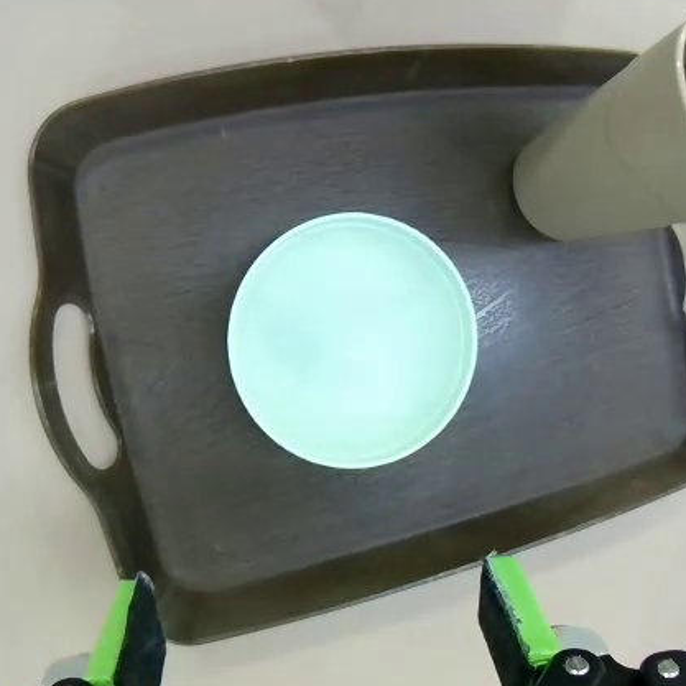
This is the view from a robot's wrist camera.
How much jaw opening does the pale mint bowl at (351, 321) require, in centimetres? around 11.4 cm
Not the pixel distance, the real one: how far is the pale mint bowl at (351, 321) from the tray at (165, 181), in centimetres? around 12.5 cm
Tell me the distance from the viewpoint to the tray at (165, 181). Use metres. around 0.289 m
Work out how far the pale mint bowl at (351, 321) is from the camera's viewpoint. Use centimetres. around 28.9 cm
